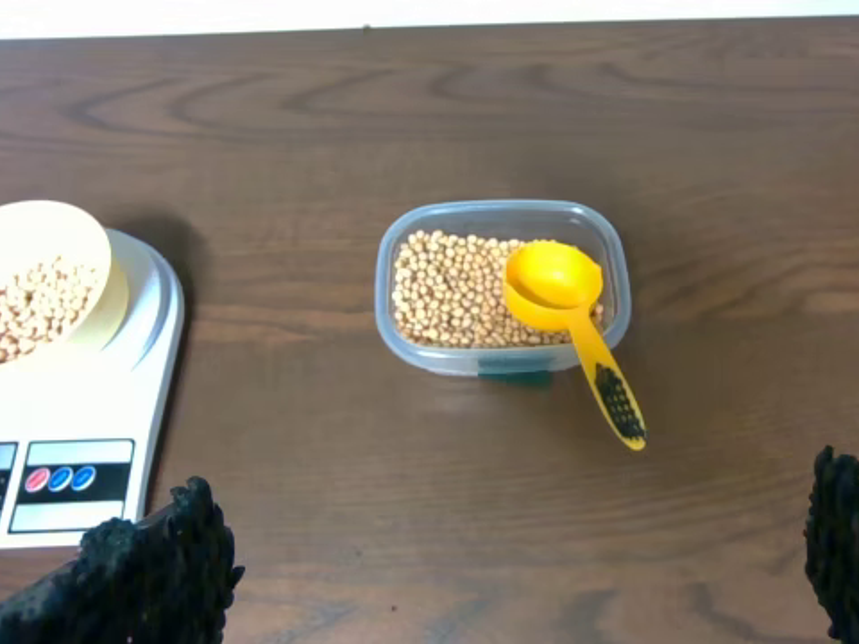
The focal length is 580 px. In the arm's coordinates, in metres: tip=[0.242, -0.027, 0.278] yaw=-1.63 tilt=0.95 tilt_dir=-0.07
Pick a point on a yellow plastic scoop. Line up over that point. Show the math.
Yellow plastic scoop: pixel (552, 279)
Going straight down, the gripper lands at: (492, 617)
Offset right in the picture: about 0.035 m
Offset up in the picture: about 0.192 m
Picture right, in the arm's axes = (cos(yaw), sin(yaw)) = (cos(-1.63), sin(-1.63)) = (-0.059, -0.998)
Picture up, in the arm's axes = (-sin(yaw), cos(yaw)) = (0.998, -0.059)
Move = offset right * picture right + offset up * picture up = 0.035 * (-0.059, -0.998) + 0.192 * (0.998, -0.059) = (0.190, -0.046) m
Goal = tip + move = (0.242, -0.027) + (0.190, -0.046) = (0.432, -0.073) m
Length of the move = sqrt(0.190^2 + (-0.046)^2) = 0.195 m
Lined up to begin with (within 0.02 m)? 0.195 >= 0.02, so no
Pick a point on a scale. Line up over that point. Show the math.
Scale: pixel (43, 446)
Going straight down, the gripper lands at: (492, 617)
Offset right in the picture: about -0.284 m
Offset up in the picture: about 0.090 m
Picture right, in the arm's axes = (cos(yaw), sin(yaw)) = (cos(-1.63), sin(-1.63)) = (-0.059, -0.998)
Picture up, in the arm's axes = (-sin(yaw), cos(yaw)) = (0.998, -0.059)
Move = offset right * picture right + offset up * picture up = -0.284 * (-0.059, -0.998) + 0.090 * (0.998, -0.059) = (0.107, 0.278) m
Goal = tip + move = (0.242, -0.027) + (0.107, 0.278) = (0.349, 0.251) m
Length of the move = sqrt(0.107^2 + 0.278^2) = 0.298 m
Lined up to begin with (within 0.02 m)? 0.298 >= 0.02, so no
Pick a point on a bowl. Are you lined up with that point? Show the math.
Bowl: pixel (24, 233)
Going straight down, the gripper lands at: (492, 617)
Offset right in the picture: about -0.314 m
Offset up in the picture: about 0.218 m
Picture right, in the arm's axes = (cos(yaw), sin(yaw)) = (cos(-1.63), sin(-1.63)) = (-0.059, -0.998)
Picture up, in the arm's axes = (-sin(yaw), cos(yaw)) = (0.998, -0.059)
Move = offset right * picture right + offset up * picture up = -0.314 * (-0.059, -0.998) + 0.218 * (0.998, -0.059) = (0.236, 0.301) m
Goal = tip + move = (0.242, -0.027) + (0.236, 0.301) = (0.478, 0.274) m
Length of the move = sqrt(0.236^2 + 0.301^2) = 0.382 m
Lined up (within 0.02 m)? 0.382 >= 0.02, so no
